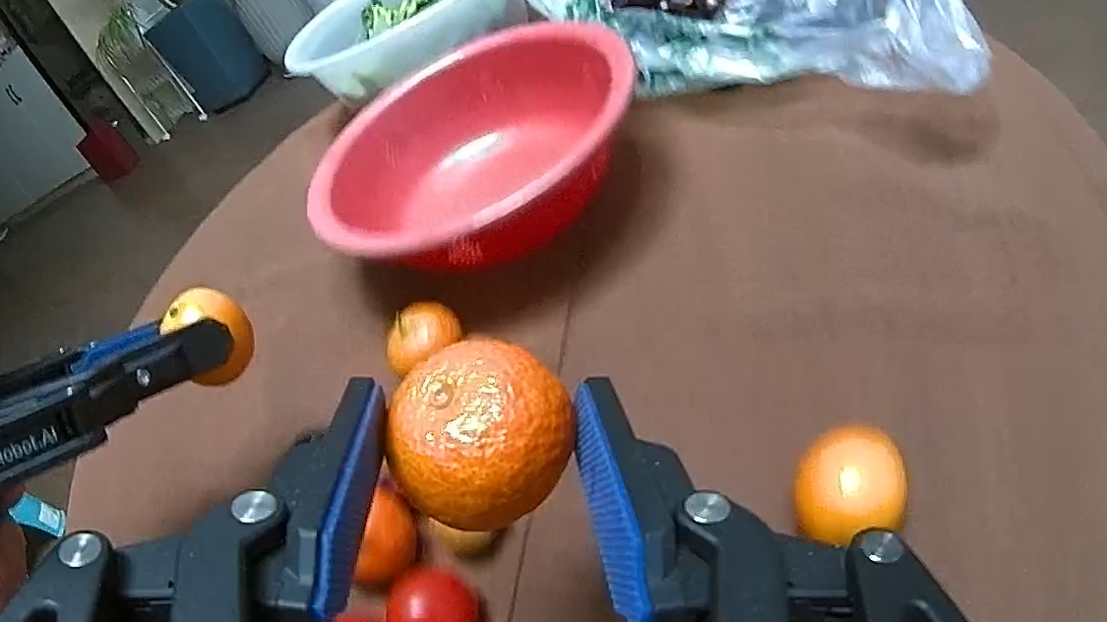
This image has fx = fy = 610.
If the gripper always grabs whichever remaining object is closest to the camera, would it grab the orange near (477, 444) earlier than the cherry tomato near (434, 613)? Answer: yes
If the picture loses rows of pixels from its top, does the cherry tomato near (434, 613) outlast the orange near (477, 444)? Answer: yes
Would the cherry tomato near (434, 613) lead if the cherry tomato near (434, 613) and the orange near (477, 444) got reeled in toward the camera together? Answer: no
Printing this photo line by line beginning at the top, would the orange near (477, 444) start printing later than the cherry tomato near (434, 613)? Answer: no
